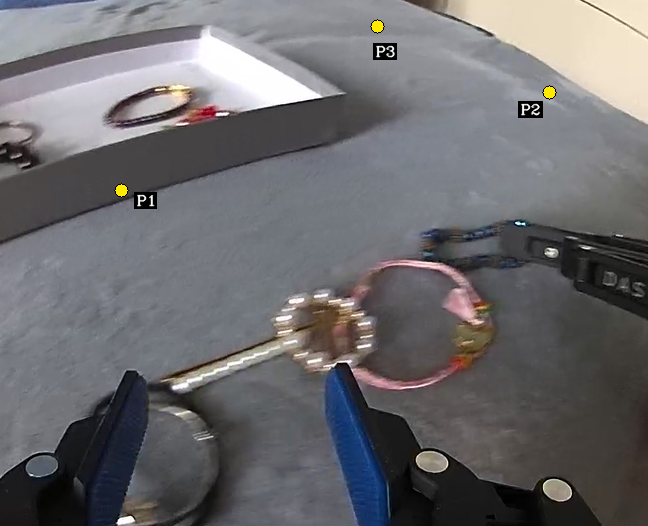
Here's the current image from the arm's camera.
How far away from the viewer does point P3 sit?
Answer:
0.650 m.
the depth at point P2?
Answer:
0.562 m.
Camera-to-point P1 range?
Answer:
0.212 m.
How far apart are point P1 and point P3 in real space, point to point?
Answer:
0.594 m.
